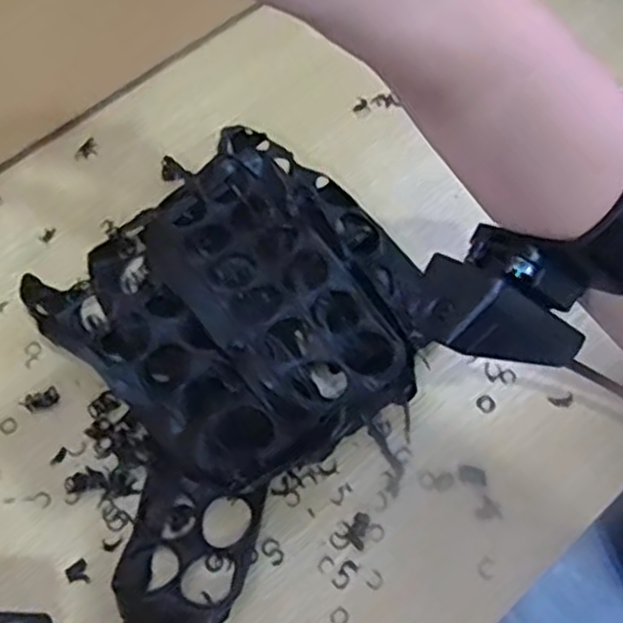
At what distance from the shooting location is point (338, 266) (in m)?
0.389

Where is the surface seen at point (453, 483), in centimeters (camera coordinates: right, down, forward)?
(6.9, 8.4, 35.5)

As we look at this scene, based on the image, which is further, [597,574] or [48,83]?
[597,574]

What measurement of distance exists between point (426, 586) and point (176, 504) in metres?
0.127

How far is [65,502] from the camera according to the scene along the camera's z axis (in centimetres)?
37.7

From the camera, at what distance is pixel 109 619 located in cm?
34.7

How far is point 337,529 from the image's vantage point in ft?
1.158

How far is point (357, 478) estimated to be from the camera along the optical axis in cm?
36.4

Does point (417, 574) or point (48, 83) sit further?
point (48, 83)

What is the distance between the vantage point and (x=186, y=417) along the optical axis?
35.8 cm

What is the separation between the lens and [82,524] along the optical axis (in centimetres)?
37.0

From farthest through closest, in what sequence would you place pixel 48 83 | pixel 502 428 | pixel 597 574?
1. pixel 597 574
2. pixel 48 83
3. pixel 502 428

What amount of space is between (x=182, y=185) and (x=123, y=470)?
0.169m

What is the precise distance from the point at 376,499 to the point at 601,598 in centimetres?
78.9

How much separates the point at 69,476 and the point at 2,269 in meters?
0.142

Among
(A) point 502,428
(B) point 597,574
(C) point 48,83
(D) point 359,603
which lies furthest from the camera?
(B) point 597,574

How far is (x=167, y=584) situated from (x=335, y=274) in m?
0.171

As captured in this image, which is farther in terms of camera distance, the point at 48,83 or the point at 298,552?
the point at 48,83

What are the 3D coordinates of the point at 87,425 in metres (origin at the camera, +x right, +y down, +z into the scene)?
(-0.115, 0.060, 0.398)

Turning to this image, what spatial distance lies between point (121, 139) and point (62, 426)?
0.649 feet

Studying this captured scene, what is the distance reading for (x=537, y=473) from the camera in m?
0.355

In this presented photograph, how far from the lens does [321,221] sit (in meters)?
0.407

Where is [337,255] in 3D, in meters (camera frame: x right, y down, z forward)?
(0.014, -0.029, 0.396)
